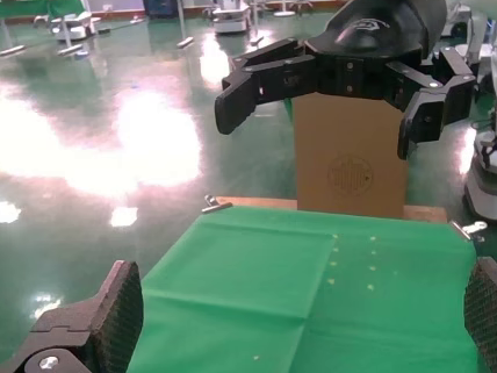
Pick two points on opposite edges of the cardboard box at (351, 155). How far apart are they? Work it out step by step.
True size ≈ 36.5 cm
Endpoints: (295, 152), (399, 158)
Size in pixels = √((399 - 295)² + (158 - 152)²) = 104 px
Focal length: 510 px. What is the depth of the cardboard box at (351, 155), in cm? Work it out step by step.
Distance = focal length × true size / size in pixels = 510 × 36.5 / 104 = 179.0 cm
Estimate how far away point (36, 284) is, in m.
2.210
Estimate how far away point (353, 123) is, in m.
1.734
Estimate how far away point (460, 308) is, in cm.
87.6
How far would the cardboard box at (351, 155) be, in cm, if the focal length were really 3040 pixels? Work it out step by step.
Distance = focal length × true size / size in pixels = 3040 × 36.5 / 104 = 1066.9 cm
